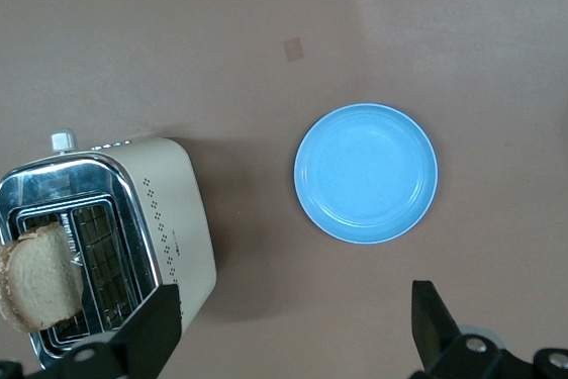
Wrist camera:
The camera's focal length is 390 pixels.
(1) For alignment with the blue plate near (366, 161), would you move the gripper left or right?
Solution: right
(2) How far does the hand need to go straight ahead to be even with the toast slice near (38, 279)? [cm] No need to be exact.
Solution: 21 centimetres
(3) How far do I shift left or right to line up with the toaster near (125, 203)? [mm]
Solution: 191 millimetres to the left
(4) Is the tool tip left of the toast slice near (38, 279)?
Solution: no
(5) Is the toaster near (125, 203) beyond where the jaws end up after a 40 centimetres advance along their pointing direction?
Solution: no
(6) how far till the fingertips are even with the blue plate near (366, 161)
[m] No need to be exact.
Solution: 0.39 metres
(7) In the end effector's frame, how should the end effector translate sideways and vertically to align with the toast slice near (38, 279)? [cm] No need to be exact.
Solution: 27 centimetres to the left, then 9 centimetres down
